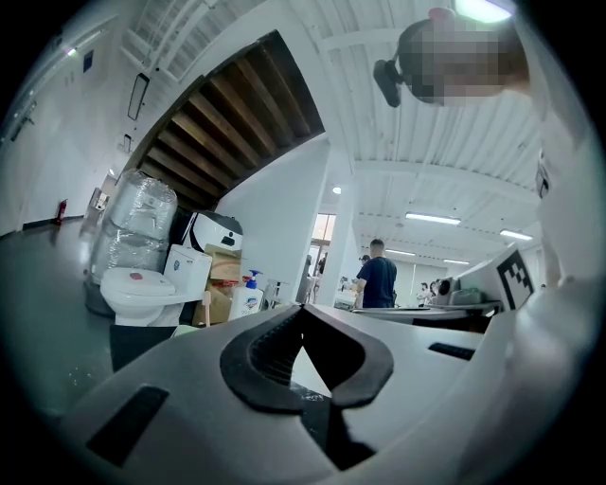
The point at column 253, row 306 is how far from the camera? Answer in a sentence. It's about 0.40 m away.
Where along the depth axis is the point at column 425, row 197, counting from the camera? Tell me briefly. Somewhere near 2.23 m.
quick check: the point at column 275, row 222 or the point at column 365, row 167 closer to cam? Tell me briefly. The point at column 275, row 222, I think.
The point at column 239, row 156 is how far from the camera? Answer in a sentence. It's about 1.65 m away.
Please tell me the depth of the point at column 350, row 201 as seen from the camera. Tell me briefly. About 2.24 m from the camera.
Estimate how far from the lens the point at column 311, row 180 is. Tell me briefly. Approximately 1.54 m.
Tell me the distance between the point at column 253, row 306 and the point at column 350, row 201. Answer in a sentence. I get 2.24 m.
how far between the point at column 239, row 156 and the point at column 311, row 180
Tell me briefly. About 1.04 m apart.
